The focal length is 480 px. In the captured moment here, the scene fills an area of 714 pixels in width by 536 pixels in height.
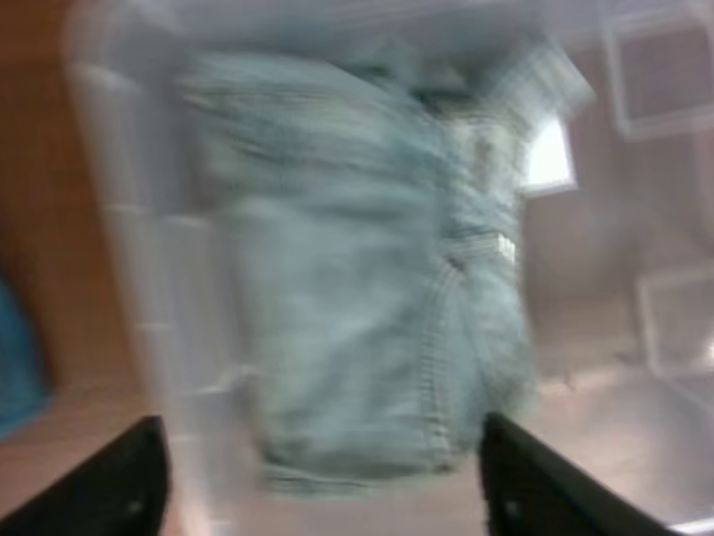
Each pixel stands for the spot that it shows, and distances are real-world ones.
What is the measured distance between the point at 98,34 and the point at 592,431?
1.279 ft

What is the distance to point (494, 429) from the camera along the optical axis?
9.2 centimetres

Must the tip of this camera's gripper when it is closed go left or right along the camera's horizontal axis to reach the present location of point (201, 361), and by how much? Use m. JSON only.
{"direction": "left", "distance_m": 0.066}

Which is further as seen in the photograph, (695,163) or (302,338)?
(695,163)

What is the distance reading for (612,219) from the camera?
1.147ft

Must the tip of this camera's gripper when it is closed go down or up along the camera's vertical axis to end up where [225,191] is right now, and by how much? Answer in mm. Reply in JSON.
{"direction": "up", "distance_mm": 72}

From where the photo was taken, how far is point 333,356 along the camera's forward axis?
0.245 meters

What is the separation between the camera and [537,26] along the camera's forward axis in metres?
0.318

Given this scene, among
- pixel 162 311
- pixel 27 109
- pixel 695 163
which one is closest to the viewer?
pixel 162 311

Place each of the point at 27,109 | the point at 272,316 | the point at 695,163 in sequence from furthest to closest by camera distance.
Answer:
the point at 695,163 > the point at 27,109 > the point at 272,316

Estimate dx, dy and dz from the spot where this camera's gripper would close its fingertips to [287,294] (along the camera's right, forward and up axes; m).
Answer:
(-0.027, 0.142, 0.021)

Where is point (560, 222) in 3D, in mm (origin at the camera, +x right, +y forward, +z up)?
(142, 347, 32)

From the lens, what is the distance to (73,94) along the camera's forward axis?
32.2cm

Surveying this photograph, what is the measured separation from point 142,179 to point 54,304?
7.59 inches

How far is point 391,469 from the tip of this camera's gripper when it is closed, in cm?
17.5

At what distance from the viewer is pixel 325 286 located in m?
0.240

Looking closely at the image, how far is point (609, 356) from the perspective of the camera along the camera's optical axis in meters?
0.358

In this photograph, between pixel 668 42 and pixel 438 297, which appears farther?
pixel 668 42

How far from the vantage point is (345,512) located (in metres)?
0.344

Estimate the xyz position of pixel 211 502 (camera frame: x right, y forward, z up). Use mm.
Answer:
(-69, 223, -111)

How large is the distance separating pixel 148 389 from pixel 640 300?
1.178 ft

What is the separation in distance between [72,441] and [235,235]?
0.229 metres

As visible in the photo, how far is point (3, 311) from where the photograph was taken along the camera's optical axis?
310 mm

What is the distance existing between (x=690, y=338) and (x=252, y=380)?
317 millimetres

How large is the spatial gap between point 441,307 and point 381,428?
70 millimetres

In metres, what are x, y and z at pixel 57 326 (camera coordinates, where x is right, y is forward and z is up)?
(-0.215, 0.331, -0.042)

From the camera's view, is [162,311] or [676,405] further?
[676,405]
